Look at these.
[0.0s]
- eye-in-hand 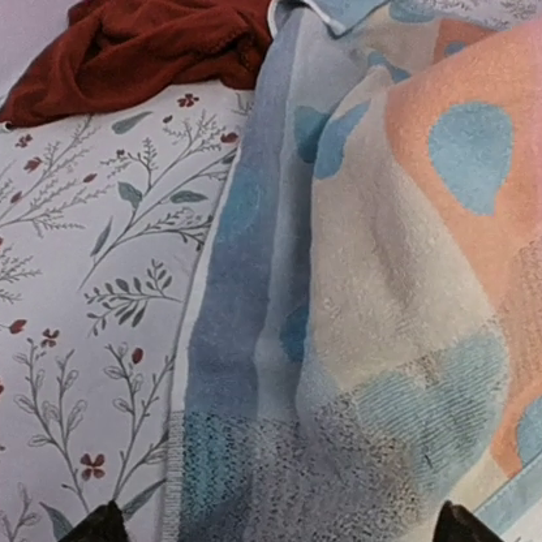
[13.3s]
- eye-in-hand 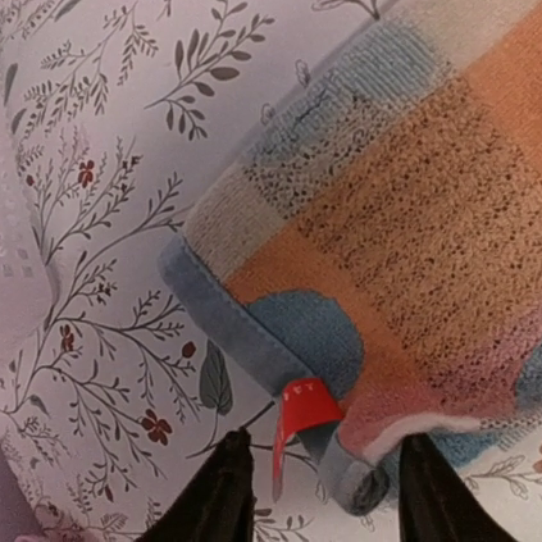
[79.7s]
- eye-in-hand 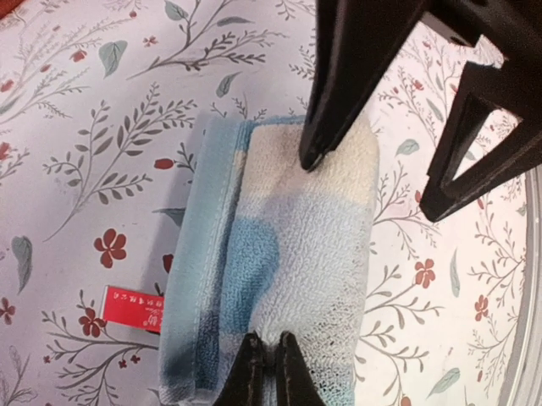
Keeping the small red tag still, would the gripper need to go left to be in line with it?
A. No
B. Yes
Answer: B.
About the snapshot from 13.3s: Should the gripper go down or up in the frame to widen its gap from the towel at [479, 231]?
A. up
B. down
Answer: B.
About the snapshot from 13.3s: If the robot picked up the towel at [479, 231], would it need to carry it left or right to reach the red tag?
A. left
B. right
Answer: A.
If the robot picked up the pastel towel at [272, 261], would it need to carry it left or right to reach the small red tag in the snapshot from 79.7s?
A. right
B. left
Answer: B.
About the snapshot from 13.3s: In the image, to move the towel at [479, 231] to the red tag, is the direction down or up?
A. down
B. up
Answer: A.
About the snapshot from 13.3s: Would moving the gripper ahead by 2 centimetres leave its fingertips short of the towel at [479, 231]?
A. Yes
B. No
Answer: A.
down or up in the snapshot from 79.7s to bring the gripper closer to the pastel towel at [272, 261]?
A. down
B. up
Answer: B.
